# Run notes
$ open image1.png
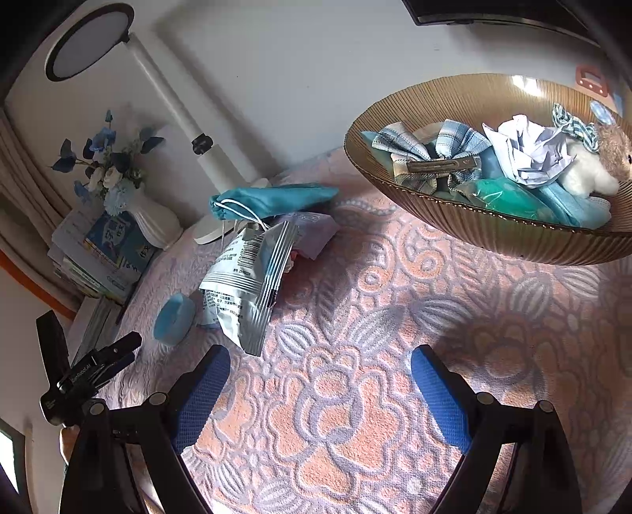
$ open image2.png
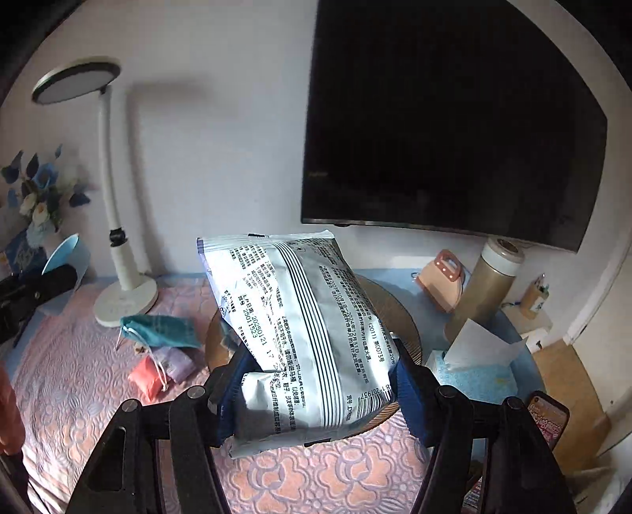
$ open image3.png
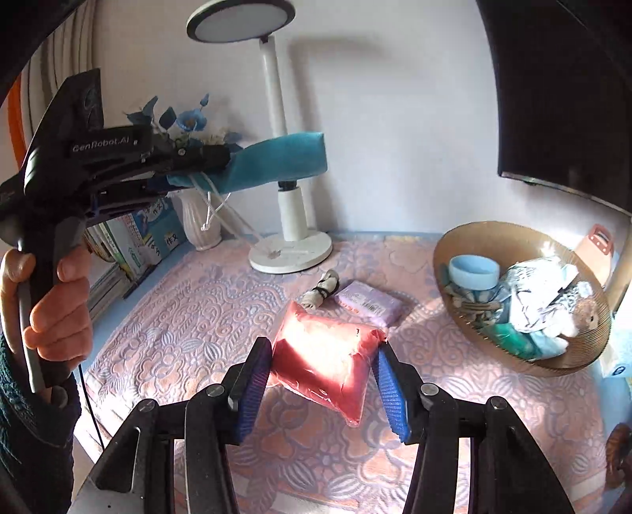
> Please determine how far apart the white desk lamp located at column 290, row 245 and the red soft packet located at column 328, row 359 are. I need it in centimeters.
Approx. 36.9 cm
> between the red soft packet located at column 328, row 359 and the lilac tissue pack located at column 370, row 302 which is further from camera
The lilac tissue pack
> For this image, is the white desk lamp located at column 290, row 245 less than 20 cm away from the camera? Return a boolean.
False
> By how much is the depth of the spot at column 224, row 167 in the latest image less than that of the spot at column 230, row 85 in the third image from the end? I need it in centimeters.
14.2 cm
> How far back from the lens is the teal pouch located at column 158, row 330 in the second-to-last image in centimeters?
Approx. 28.7 cm
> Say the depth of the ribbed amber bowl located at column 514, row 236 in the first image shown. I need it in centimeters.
Approx. 6.6 cm
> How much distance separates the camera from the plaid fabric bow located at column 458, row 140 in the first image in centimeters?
Approx. 12.9 cm
